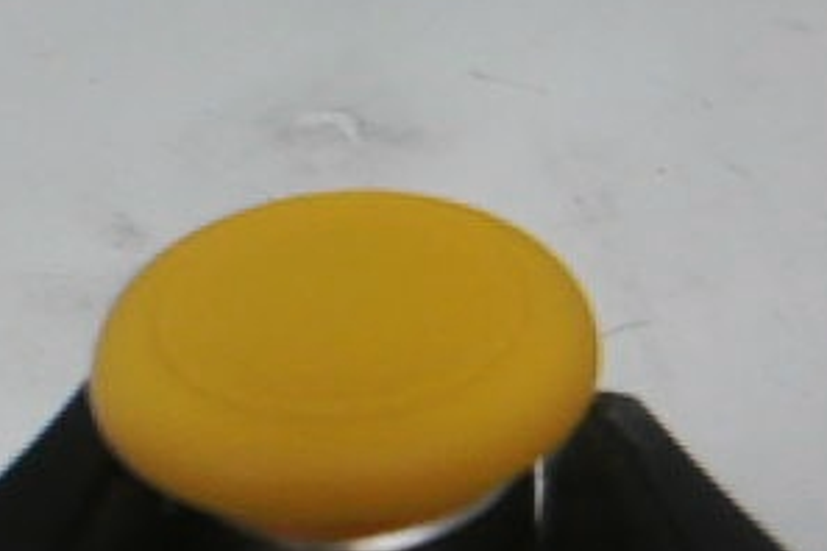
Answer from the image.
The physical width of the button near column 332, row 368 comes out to 0.039 m.
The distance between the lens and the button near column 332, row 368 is 0.101 m.
